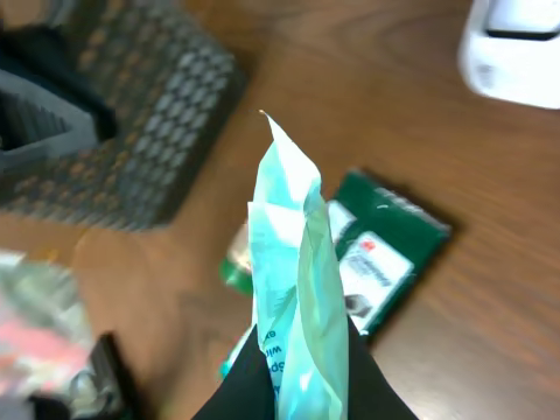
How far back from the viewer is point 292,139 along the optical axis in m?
0.53

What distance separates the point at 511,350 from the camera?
27.8 centimetres

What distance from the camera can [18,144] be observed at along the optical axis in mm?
205

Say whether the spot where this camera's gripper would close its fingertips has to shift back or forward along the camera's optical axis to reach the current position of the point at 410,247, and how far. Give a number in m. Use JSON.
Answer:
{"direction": "forward", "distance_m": 0.237}

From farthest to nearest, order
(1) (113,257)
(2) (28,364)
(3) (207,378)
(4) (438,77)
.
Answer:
(2) (28,364) > (1) (113,257) > (3) (207,378) > (4) (438,77)

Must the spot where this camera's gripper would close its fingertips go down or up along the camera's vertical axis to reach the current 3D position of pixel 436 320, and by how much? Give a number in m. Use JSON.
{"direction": "down", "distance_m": 0.062}

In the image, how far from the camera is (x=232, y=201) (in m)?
0.59

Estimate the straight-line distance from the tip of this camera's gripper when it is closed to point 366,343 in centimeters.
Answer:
29.6

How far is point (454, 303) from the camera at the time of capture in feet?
1.04

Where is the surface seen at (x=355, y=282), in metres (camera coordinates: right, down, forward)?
(0.072, 0.070, 0.359)

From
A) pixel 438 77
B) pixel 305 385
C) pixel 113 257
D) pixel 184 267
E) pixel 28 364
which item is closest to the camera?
pixel 305 385

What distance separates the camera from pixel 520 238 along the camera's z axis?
29.6cm

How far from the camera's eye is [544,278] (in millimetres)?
277

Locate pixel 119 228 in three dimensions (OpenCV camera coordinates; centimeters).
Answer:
(-26.5, 3.0, 64.1)

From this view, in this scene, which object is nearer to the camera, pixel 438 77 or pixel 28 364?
pixel 438 77

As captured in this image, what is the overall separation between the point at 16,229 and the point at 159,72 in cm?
61.5

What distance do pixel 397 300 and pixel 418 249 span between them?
50 millimetres

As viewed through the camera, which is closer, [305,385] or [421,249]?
[305,385]

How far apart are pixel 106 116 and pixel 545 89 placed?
0.32 meters

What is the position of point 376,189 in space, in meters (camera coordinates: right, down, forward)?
(0.098, -0.021, 0.379)

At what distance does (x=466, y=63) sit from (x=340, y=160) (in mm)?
175

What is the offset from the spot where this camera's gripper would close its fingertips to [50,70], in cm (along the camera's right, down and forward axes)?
(-11.8, -10.4, 9.7)

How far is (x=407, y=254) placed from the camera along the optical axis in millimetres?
332

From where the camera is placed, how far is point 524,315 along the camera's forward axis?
0.28 m

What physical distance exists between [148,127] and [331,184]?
0.30 metres

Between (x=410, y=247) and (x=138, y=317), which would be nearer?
(x=410, y=247)

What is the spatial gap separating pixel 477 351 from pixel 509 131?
19.3 centimetres
